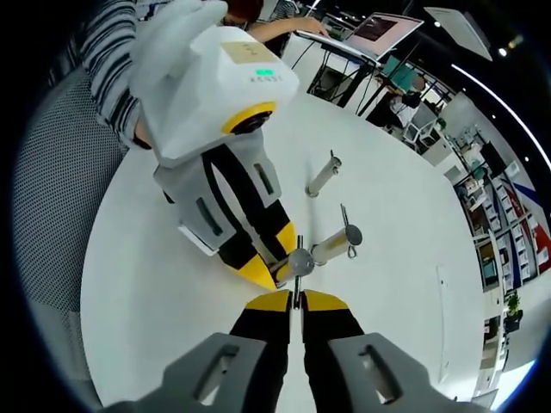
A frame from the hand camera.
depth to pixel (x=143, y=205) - 14.7 cm
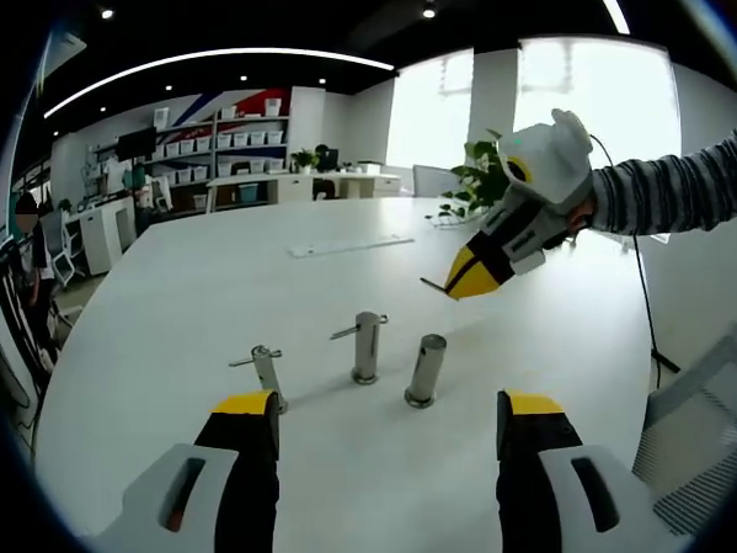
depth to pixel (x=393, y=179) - 334.7 cm
